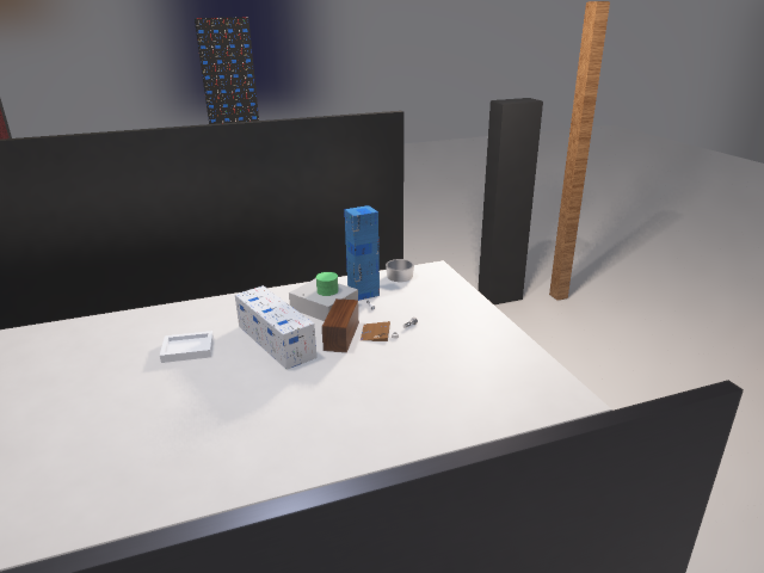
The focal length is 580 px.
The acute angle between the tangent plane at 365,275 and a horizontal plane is 90 deg.
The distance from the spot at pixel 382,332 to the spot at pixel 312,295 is 0.166 m.
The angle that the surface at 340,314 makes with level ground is 0 deg.
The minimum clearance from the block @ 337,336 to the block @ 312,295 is 0.009 m.
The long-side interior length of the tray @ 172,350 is 0.068 m.
